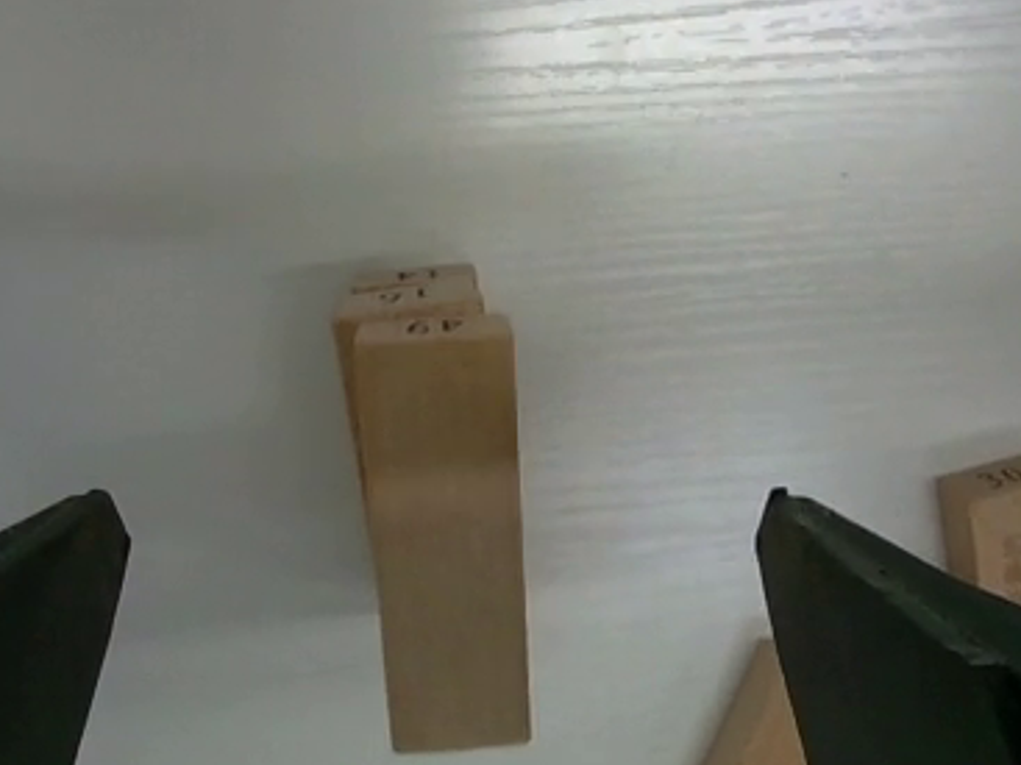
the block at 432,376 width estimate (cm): 2.5
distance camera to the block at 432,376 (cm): 16.9
